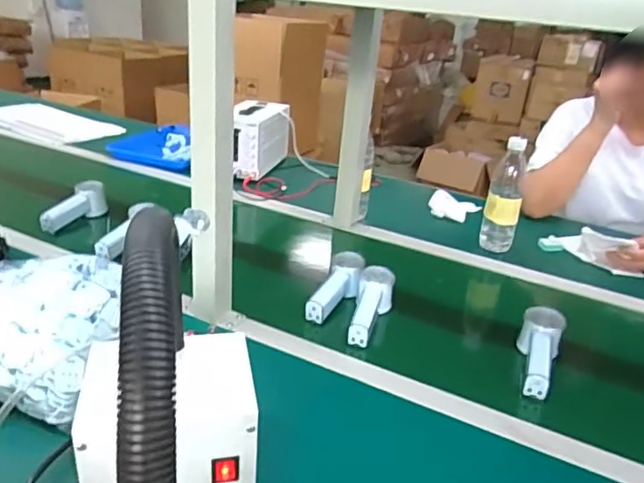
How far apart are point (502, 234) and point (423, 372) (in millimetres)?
367

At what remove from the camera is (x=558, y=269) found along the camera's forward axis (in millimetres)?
1192

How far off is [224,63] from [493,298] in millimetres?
797

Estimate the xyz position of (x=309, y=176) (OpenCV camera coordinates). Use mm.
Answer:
(-36, -183, 1554)

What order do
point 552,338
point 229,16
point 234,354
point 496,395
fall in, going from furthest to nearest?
point 496,395
point 552,338
point 229,16
point 234,354

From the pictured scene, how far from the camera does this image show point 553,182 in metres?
1.332

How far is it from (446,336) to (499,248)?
23.8cm

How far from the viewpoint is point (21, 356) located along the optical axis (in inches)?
24.18

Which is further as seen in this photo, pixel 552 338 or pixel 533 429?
pixel 552 338

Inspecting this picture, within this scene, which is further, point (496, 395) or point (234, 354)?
point (496, 395)

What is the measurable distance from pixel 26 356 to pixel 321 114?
2.199 m

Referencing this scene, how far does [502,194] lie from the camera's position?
1116mm

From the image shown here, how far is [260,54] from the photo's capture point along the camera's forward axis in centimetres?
223.2

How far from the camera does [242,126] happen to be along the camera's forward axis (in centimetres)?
134.8

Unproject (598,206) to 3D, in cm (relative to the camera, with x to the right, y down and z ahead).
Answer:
(69.3, -8.9, 139.2)

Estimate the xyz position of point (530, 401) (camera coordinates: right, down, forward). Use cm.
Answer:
(26.8, 20.5, 71.1)

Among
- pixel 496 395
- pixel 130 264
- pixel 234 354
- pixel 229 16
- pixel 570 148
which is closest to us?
pixel 130 264

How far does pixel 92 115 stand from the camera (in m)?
1.941

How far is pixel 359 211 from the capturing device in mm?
1231

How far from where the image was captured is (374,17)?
3.365ft

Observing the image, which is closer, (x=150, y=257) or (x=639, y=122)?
(x=150, y=257)

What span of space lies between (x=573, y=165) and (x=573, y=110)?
0.570 ft

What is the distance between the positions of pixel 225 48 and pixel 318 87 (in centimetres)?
203.0
